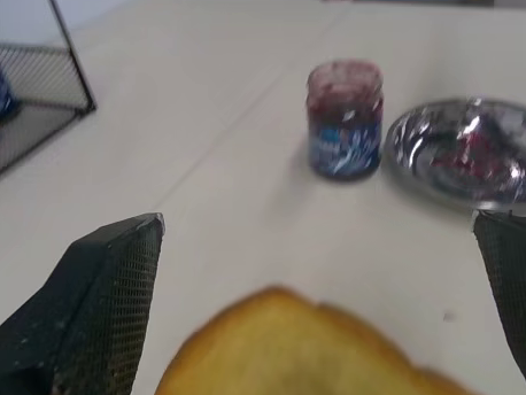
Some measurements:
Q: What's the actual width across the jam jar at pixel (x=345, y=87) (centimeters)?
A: approx. 5.2 cm
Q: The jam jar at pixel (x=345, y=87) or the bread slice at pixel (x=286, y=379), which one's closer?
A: the bread slice
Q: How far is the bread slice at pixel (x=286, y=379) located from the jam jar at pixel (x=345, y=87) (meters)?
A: approx. 0.192 m
